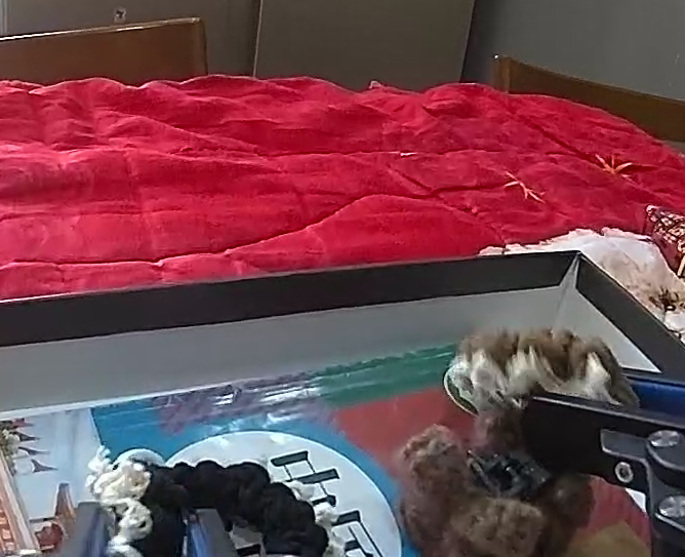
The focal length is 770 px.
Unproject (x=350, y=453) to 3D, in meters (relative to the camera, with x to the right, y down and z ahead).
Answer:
(0.003, 0.052, 0.225)

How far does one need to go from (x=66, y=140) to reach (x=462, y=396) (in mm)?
277

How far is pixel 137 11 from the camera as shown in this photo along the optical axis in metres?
1.221

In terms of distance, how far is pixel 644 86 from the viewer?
47.73 inches

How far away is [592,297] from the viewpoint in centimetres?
29.8

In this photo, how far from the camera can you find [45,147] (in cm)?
37.8

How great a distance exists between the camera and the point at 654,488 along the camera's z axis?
0.144 metres

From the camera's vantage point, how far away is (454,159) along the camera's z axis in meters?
0.461

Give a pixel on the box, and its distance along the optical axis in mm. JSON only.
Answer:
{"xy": [129, 313], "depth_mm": 221}

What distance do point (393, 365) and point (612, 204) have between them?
0.260 m

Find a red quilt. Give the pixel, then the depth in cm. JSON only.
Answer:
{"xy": [55, 170], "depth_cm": 34.4}

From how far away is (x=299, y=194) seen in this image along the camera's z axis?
0.382 metres

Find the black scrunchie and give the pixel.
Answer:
(243, 507)

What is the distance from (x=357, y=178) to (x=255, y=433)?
220 mm

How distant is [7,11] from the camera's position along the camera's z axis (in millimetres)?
1127

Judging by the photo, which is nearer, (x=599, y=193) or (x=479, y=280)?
(x=479, y=280)

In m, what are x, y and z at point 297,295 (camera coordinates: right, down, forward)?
(-0.014, 0.006, 0.248)

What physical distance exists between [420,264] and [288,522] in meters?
0.138

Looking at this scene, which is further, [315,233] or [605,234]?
[605,234]

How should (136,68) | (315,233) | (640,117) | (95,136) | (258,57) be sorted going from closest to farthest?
1. (315,233)
2. (95,136)
3. (136,68)
4. (640,117)
5. (258,57)
